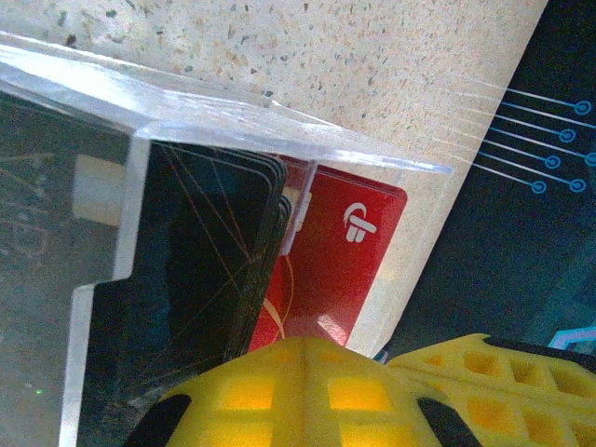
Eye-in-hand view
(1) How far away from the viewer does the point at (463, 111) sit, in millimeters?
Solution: About 349 millimetres
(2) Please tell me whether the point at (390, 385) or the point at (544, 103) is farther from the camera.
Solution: The point at (544, 103)
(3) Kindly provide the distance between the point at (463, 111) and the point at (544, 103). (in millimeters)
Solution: About 229 millimetres
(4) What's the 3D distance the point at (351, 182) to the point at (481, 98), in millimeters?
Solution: About 377 millimetres
